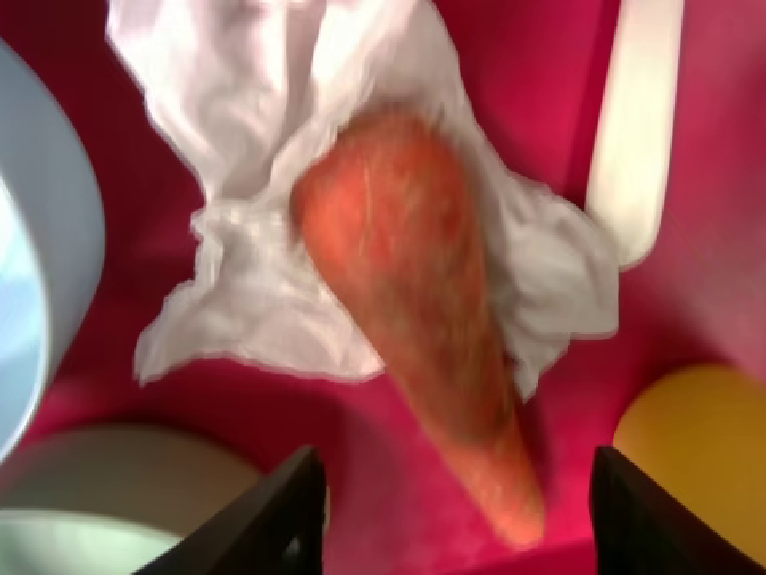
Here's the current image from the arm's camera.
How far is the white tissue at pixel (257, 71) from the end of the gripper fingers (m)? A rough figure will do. 0.08 m, roughly.
